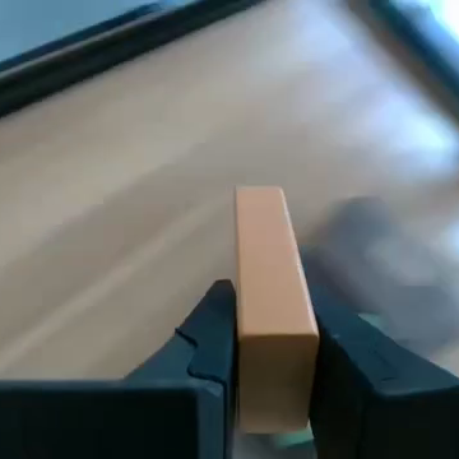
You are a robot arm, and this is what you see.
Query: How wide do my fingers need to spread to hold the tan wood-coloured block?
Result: 0.016 m.
